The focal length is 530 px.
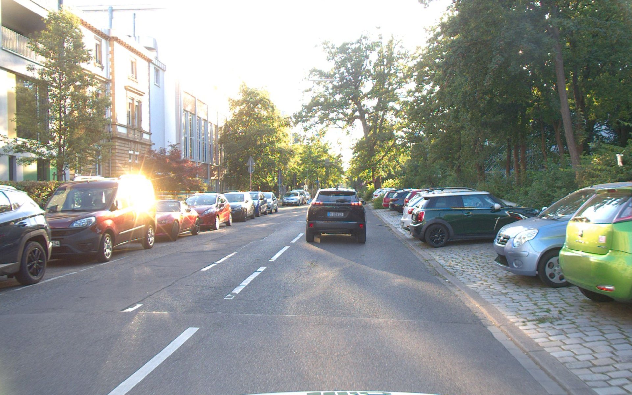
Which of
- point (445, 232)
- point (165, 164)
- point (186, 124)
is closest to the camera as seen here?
point (445, 232)

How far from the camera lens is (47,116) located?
23.6m

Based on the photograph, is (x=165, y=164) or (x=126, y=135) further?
(x=126, y=135)

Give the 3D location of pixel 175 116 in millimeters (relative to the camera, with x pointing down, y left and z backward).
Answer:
(-6825, 13409, -49055)

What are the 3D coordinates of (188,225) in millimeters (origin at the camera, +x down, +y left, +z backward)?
(995, 4483, -17947)

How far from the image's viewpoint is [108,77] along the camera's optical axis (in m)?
38.4

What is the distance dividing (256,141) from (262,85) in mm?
12467

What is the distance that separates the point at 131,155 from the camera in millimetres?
41621

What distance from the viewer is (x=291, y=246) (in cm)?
1424

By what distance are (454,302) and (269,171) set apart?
50.6 metres

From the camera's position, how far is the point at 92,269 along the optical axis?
10701 mm

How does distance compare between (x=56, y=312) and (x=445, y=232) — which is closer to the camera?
(x=56, y=312)

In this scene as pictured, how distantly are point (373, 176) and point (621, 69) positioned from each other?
46.2 m

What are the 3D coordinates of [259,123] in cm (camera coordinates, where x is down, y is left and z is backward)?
(-753, 688, -5903)

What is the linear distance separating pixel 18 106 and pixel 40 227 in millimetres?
19407

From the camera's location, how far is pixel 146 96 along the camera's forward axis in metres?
44.3

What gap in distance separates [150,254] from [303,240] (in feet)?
15.0

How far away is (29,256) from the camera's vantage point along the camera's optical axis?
875cm

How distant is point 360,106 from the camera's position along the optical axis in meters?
57.8

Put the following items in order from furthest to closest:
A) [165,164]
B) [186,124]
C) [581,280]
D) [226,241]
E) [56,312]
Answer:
[186,124]
[165,164]
[226,241]
[56,312]
[581,280]

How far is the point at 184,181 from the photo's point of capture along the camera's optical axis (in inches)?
1443

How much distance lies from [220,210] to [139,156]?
715 inches

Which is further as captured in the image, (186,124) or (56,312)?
(186,124)
